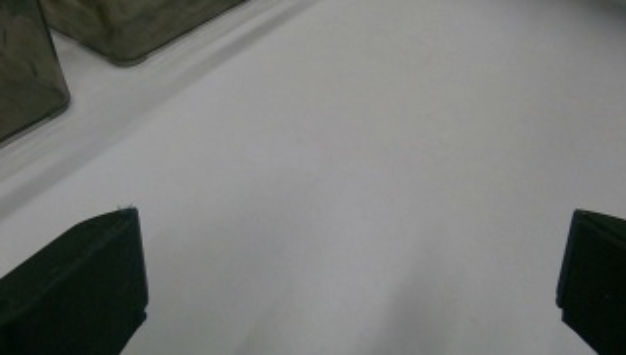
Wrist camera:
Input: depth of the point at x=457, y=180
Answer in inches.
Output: 8 in
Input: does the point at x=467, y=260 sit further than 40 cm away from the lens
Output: nope
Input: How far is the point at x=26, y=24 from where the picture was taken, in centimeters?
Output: 16 cm
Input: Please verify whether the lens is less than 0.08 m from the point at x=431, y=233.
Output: nope
